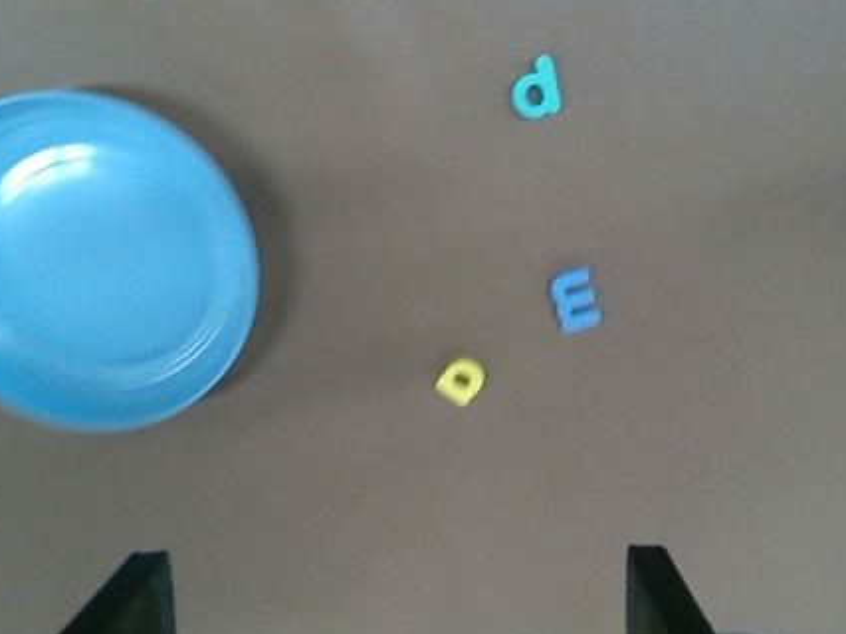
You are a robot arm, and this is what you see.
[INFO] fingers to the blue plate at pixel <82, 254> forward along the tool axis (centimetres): 29
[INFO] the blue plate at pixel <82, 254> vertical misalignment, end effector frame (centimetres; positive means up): 5
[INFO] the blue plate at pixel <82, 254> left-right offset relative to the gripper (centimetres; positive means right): -21
